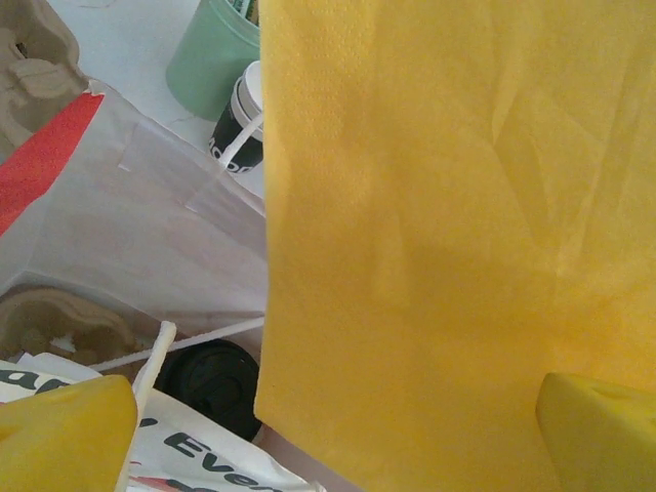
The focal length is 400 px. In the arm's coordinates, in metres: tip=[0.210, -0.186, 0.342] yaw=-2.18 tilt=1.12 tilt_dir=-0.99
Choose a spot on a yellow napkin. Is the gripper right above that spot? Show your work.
Yellow napkin: at (461, 149)
Where the gripper would land: (84, 459)
Gap right in the picture: about 0.010 m
Gap up in the picture: about 0.053 m
Picture right, in the arm's axes = (cos(yaw), sin(yaw)) = (cos(-2.18), sin(-2.18)) = (-0.572, -0.820)
Picture up, in the arm's axes = (-sin(yaw), cos(yaw)) = (0.820, -0.572)
Move = gap right * picture right + gap up * picture up = 0.010 * (-0.572, -0.820) + 0.053 * (0.820, -0.572) = (0.038, -0.039) m
Target = tip + move = (0.210, -0.186) + (0.038, -0.039) = (0.248, -0.225) m
Distance to move = sqrt(0.038^2 + (-0.039)^2) = 0.054 m
Lined up (within 0.02 m)? 0.054 >= 0.02, so no
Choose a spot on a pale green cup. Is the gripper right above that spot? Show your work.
Pale green cup: at (219, 45)
Where the gripper would land: (84, 459)
Gap right in the picture: about 0.002 m
Gap up in the picture: about 0.399 m
Picture right, in the arm's axes = (cos(yaw), sin(yaw)) = (cos(-2.18), sin(-2.18)) = (-0.572, -0.820)
Picture up, in the arm's axes = (-sin(yaw), cos(yaw)) = (0.820, -0.572)
Move = gap right * picture right + gap up * picture up = 0.002 * (-0.572, -0.820) + 0.399 * (0.820, -0.572) = (0.326, -0.230) m
Target = tip + move = (0.210, -0.186) + (0.326, -0.230) = (0.536, -0.416) m
Distance to move = sqrt(0.326^2 + (-0.230)^2) = 0.399 m
Lined up (within 0.02 m)? 0.399 >= 0.02, so no
